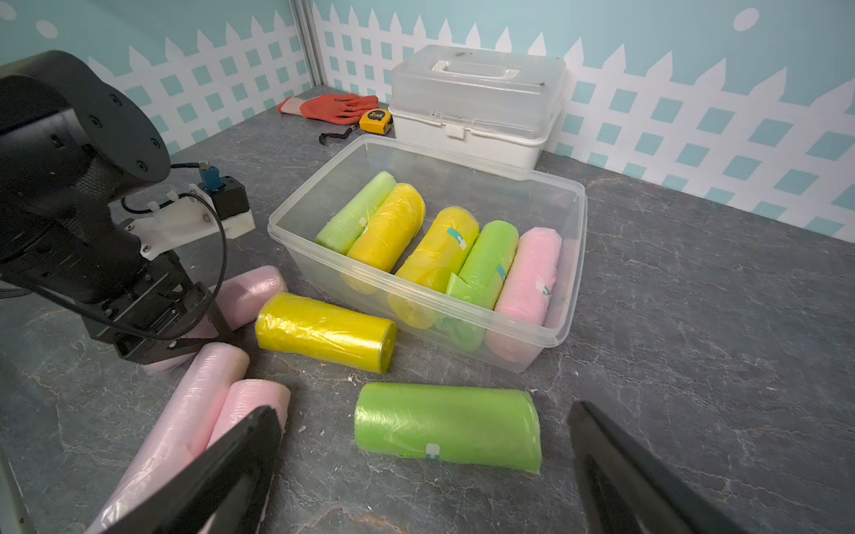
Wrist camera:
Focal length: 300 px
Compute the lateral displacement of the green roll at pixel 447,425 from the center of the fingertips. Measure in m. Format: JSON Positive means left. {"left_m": -0.019}
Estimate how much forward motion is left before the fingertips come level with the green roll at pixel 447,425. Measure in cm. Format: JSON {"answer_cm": 9.0}
